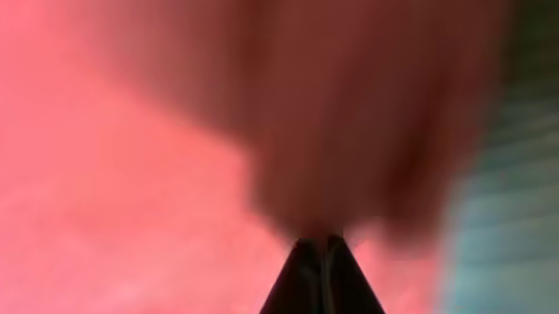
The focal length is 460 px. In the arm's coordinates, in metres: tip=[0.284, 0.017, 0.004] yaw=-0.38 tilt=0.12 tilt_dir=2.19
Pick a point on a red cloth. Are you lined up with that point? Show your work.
Red cloth: at (142, 9)
Spot straight below the gripper: (323, 226)
Error right in the image ≈ -0.038 m
Error up in the image ≈ 0.052 m
Image right, in the arm's axes = (cos(yaw), sin(yaw)) = (cos(-0.38), sin(-0.38)) = (0.929, -0.371)
Image up, in the arm's axes = (-sin(yaw), cos(yaw)) = (0.371, 0.929)
Move = error right * image right + error up * image up = -0.038 * (0.929, -0.371) + 0.052 * (0.371, 0.929) = (-0.016, 0.062) m
Target = tip + move = (0.284, 0.017) + (-0.016, 0.062) = (0.268, 0.079) m
Length of the move = sqrt((-0.016)^2 + 0.062^2) = 0.064 m
Lined up (within 0.02 m)? 0.064 >= 0.02, so no
